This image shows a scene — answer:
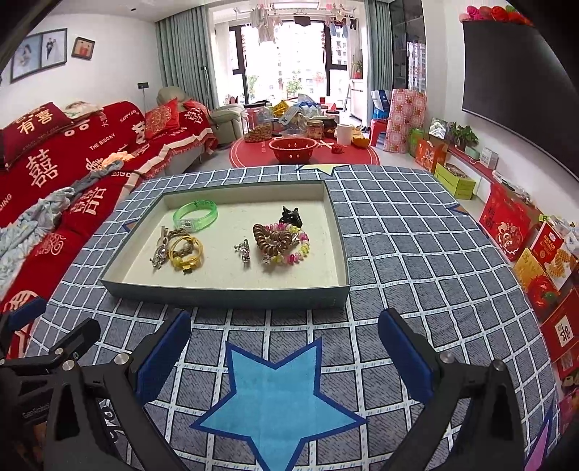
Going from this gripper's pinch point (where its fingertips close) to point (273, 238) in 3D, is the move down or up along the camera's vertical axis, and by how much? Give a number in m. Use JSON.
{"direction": "up", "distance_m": 0.048}

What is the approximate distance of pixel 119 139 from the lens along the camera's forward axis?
4.467 ft

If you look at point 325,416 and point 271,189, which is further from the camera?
point 271,189

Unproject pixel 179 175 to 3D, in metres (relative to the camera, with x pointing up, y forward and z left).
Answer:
(0.182, 0.499, 0.262)

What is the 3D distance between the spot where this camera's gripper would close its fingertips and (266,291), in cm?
6.2

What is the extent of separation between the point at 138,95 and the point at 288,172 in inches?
112.72

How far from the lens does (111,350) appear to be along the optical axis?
172mm

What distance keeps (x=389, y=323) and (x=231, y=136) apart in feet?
8.637

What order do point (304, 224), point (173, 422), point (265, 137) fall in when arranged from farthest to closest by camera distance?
point (265, 137), point (304, 224), point (173, 422)

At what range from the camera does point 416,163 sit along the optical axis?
6.400 feet

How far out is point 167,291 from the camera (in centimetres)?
20.0

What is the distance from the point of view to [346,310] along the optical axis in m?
0.206

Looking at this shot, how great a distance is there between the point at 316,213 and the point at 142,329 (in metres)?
0.281

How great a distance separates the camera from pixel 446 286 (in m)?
0.210

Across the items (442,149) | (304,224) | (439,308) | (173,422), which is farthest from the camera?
(442,149)

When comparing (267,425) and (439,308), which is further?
(439,308)

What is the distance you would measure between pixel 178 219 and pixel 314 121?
1.002m

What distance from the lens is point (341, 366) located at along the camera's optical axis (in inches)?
6.45

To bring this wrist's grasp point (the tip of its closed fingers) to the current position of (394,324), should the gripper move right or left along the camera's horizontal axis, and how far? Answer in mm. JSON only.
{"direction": "right", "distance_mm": 47}

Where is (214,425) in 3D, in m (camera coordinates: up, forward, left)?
(-0.142, 0.129, 0.055)

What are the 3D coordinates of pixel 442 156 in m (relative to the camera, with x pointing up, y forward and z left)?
(0.880, 1.618, -1.544)

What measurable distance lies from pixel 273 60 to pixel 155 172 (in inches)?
152.48

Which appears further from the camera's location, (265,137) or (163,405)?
(265,137)

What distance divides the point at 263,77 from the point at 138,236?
4.706 metres

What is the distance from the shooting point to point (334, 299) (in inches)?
7.73

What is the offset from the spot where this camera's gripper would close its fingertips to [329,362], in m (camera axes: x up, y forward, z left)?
(-0.060, 0.038, -0.038)

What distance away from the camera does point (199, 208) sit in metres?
0.360
